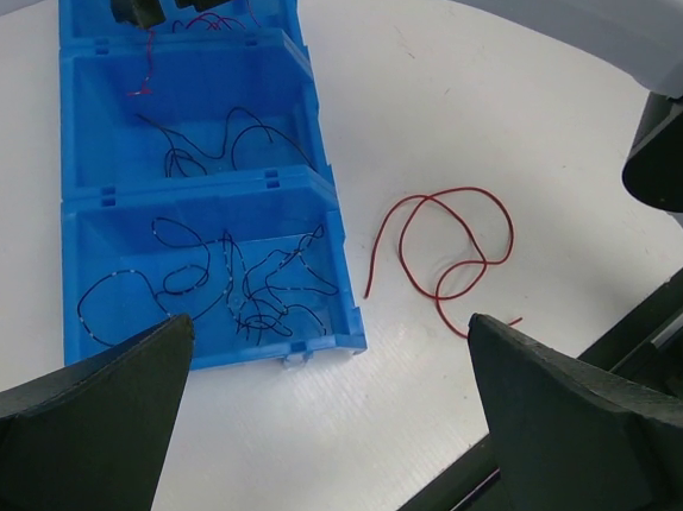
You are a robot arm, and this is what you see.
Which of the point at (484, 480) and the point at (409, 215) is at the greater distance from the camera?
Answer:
point at (409, 215)
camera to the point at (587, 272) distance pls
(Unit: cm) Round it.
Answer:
54
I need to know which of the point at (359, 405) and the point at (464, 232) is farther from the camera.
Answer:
point at (464, 232)
